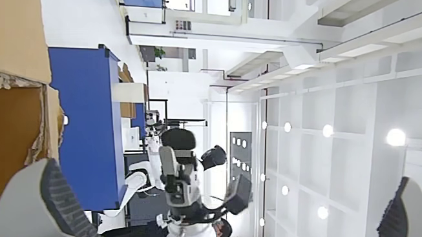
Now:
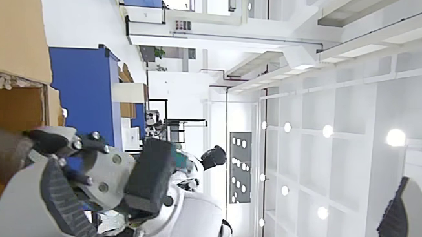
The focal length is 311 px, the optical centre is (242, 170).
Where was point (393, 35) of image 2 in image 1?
[393, 34]
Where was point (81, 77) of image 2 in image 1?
[81, 77]
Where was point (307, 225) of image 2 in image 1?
[308, 225]
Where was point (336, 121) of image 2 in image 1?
[336, 120]
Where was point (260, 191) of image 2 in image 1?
[260, 191]
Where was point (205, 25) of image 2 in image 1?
[205, 25]
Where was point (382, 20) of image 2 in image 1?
[382, 20]
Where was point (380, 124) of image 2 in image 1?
[381, 124]
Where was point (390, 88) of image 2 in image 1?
[390, 88]
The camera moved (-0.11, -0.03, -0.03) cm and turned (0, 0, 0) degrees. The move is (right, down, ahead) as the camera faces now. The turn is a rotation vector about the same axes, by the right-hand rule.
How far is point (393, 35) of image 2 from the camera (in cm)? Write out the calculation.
Same point in image 1: (393, 34)
Lens distortion: small
With the camera's turn undone = (393, 34) rotated by (0, 0, 0) degrees = (393, 34)
Shift in y = 34 - 35 = -1 px, too small to triangulate
Depth by eye ~ 570.6 cm
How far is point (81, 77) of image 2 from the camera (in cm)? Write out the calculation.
Same point in image 1: (81, 77)
Lens distortion: small
With the camera's turn undone = (81, 77) rotated by (0, 0, 0) degrees = (81, 77)
Shift in x = 81 - 81 = 0 px, too small to triangulate
Depth by eye ~ 111.4 cm
